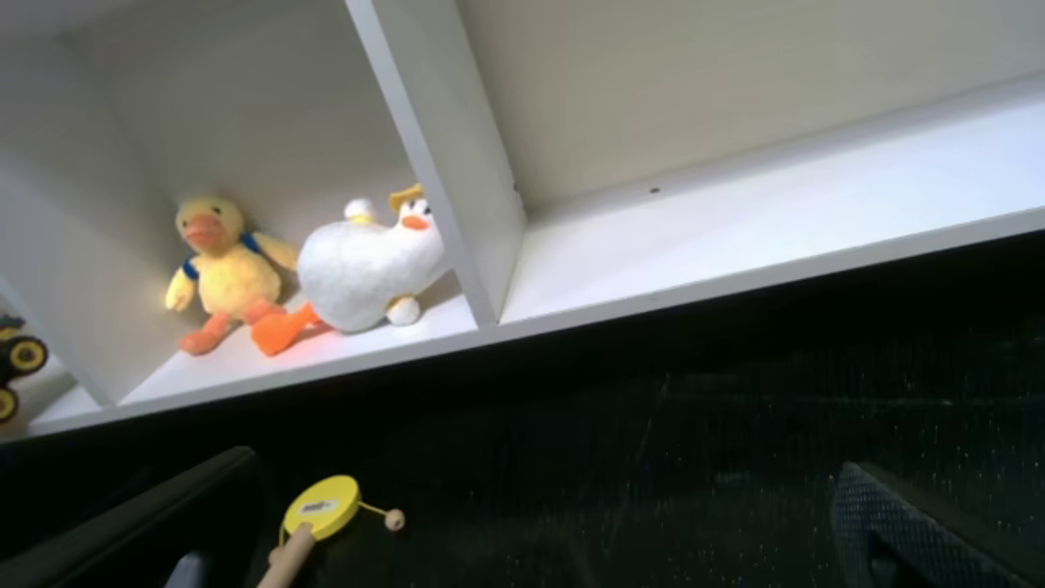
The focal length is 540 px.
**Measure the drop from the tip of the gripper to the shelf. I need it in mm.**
84

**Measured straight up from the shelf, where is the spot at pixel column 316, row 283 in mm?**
46

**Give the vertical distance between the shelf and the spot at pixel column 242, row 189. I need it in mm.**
98

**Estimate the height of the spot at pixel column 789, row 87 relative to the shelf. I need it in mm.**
41

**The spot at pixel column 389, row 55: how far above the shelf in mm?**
157

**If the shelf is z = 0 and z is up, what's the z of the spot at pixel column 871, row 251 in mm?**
0

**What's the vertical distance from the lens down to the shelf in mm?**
154

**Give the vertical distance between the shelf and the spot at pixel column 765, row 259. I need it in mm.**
0

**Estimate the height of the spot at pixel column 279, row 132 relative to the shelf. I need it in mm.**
132

